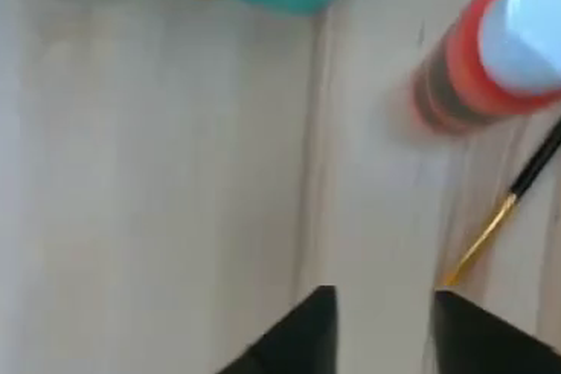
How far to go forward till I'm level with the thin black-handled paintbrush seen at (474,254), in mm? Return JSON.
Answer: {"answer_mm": 86}
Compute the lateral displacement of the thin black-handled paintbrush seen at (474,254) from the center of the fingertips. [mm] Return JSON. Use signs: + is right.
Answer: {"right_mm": 43}
